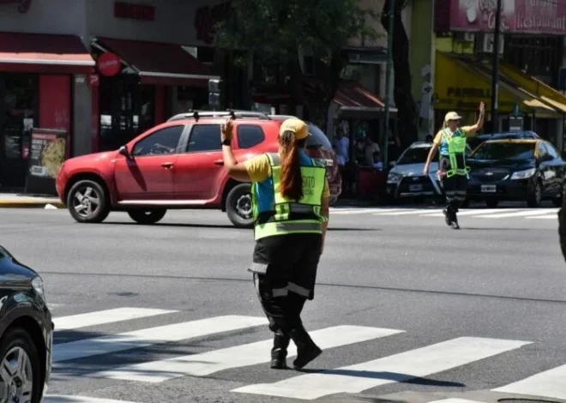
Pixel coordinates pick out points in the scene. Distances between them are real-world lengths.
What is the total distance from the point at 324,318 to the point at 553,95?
153 feet

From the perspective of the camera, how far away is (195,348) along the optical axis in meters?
11.4

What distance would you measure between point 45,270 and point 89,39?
20621 mm

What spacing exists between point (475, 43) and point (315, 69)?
45.7 feet

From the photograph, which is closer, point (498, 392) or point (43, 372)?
point (43, 372)

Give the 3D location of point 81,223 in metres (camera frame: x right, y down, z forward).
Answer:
(-3.23, 0.35, 24.67)

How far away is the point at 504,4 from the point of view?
54.8 m

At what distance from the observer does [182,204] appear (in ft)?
79.0

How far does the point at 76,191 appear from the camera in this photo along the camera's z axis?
24.8 metres

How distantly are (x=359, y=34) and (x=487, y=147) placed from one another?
12076mm

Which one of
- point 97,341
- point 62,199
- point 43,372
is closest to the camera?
point 43,372

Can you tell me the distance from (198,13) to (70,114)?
5683 mm

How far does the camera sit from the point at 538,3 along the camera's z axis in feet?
187

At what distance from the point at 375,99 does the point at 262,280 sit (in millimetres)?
38598

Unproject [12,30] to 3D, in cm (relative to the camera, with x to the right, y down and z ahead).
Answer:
(-644, -407, 3669)

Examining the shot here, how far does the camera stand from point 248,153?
23641 mm

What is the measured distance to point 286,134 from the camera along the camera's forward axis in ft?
34.8

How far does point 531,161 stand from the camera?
35.2m

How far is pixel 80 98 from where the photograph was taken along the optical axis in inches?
1457

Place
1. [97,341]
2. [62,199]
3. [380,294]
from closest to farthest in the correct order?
[97,341]
[380,294]
[62,199]

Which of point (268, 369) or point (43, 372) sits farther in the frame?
point (268, 369)

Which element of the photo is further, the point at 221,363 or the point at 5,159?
the point at 5,159

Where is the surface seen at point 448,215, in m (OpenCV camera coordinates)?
(2.62, 0.22, 24.30)
